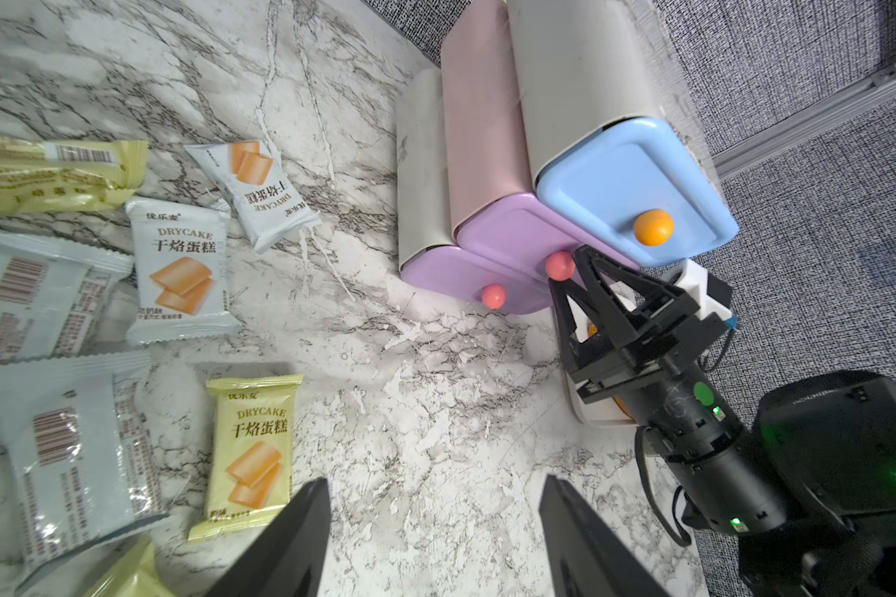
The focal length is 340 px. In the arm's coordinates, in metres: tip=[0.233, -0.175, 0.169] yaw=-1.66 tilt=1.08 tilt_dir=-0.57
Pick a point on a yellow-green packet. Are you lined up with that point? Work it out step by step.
Yellow-green packet: at (249, 488)
Spot straight below the gripper: (266, 483)
Offset right in the picture ≈ -0.009 m
Offset up in the picture ≈ -0.003 m
Picture right, in the arm's axes = (cos(yaw), sin(yaw)) = (cos(-1.66), sin(-1.66)) = (-0.089, -0.996)
Picture up, in the arm's axes = (-sin(yaw), cos(yaw)) = (0.996, -0.089)
Move = offset right * picture right + offset up * picture up = -0.009 * (-0.089, -0.996) + (-0.003) * (0.996, -0.089) = (-0.002, 0.009) m
Target = tip + move = (0.233, -0.175) + (-0.002, 0.009) = (0.231, -0.166) m
Length of the move = sqrt((-0.002)^2 + 0.009^2) = 0.009 m
Lined up (within 0.02 m)? 0.009 < 0.02, so yes
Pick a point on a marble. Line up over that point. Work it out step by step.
Marble: at (436, 427)
Spot straight below the gripper: (266, 483)
Offset right in the picture ≈ 0.138 m
Offset up in the picture ≈ 0.037 m
Picture right, in the arm's axes = (cos(yaw), sin(yaw)) = (cos(-1.66), sin(-1.66)) = (-0.089, -0.996)
Picture up, in the arm's axes = (-sin(yaw), cos(yaw)) = (0.996, -0.089)
Move = offset right * picture right + offset up * picture up = 0.138 * (-0.089, -0.996) + 0.037 * (0.996, -0.089) = (0.025, -0.141) m
Target = tip + move = (0.233, -0.175) + (0.025, -0.141) = (0.258, -0.316) m
Length of the move = sqrt(0.025^2 + (-0.141)^2) = 0.143 m
Lined up to begin with (within 0.02 m)? 0.143 >= 0.02, so no
